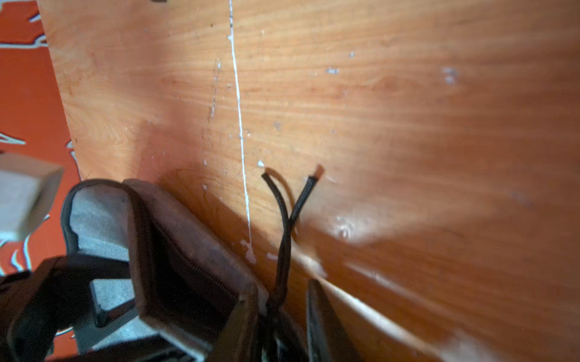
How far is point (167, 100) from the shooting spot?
0.16 m

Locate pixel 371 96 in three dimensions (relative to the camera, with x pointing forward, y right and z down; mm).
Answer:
(72, 31, -26)

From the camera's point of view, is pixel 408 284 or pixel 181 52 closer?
pixel 408 284

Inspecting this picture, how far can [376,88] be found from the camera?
0.07m

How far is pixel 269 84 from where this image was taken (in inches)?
3.85

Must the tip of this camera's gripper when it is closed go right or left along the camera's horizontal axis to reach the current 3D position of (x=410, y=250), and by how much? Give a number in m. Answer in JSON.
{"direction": "right", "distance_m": 0.048}

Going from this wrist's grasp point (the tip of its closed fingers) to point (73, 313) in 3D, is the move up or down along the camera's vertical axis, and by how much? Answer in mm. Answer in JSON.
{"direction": "down", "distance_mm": 43}

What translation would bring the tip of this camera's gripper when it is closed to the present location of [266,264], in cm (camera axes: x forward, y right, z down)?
(3.3, -1.0, 0.2)

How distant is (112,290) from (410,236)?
8.30 inches

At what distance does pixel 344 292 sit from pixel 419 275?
0.04 metres

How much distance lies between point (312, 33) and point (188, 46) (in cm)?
9.0

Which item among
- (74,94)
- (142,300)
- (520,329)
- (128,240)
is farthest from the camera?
(74,94)

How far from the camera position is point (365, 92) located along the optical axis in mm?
73

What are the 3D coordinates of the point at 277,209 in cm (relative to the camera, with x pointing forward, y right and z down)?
(11.2, -0.3, 1.8)

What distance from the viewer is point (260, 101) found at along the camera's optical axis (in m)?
0.10

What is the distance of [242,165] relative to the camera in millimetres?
122

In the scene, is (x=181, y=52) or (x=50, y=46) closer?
(x=181, y=52)

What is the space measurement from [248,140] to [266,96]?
0.03 m

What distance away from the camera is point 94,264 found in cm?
14.8

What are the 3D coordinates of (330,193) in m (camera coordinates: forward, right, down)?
(0.090, 0.021, 0.008)

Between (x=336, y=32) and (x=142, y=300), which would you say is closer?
(x=336, y=32)

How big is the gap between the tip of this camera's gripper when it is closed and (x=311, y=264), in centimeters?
2.0

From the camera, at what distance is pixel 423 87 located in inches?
2.47

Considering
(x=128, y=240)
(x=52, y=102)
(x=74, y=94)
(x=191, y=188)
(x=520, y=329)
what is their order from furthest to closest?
1. (x=52, y=102)
2. (x=74, y=94)
3. (x=191, y=188)
4. (x=128, y=240)
5. (x=520, y=329)

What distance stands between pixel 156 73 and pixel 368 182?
178 mm

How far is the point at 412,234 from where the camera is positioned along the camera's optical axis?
2.88 inches

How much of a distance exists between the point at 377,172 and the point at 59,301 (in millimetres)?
219
